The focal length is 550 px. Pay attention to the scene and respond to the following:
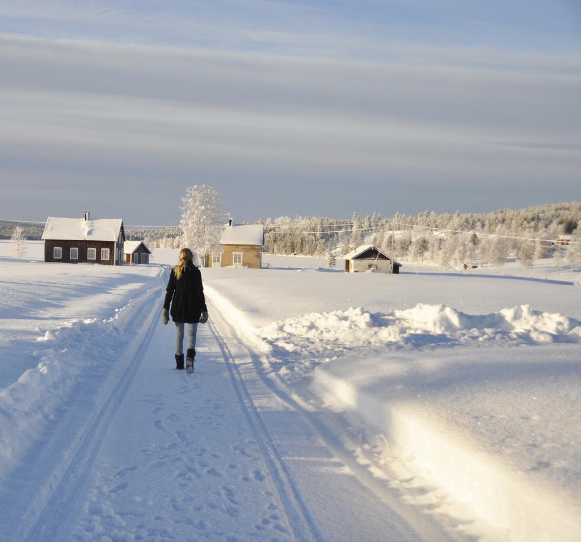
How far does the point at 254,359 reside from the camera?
10477 millimetres

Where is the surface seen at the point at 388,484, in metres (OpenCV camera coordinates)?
(0.85, 1.86, 4.83)

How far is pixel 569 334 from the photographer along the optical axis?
1297 cm

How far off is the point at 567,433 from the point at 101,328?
10.5 m

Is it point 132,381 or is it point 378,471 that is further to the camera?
point 132,381

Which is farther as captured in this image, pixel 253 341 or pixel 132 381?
pixel 253 341

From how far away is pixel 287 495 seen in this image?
4.42 meters

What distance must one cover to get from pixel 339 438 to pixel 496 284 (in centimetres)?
4629

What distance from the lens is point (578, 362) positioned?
8.50 m

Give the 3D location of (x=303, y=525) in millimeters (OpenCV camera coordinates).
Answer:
(91, 1803, 3938)

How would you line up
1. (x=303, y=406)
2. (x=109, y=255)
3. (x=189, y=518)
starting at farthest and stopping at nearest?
(x=109, y=255) > (x=303, y=406) > (x=189, y=518)

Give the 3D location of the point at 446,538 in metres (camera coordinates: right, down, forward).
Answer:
(1.08, 1.85, 3.84)

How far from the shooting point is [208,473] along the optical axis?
15.7ft

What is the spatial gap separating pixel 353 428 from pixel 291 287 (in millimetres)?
29127

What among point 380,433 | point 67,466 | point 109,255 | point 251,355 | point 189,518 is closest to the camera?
point 189,518

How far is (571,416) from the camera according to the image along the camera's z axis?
18.1 ft

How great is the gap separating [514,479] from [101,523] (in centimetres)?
297

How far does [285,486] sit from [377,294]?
2667cm

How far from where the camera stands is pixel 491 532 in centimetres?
389

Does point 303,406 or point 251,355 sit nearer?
point 303,406

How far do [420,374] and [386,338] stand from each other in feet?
13.8

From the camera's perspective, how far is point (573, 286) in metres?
53.9

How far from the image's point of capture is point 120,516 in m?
3.98
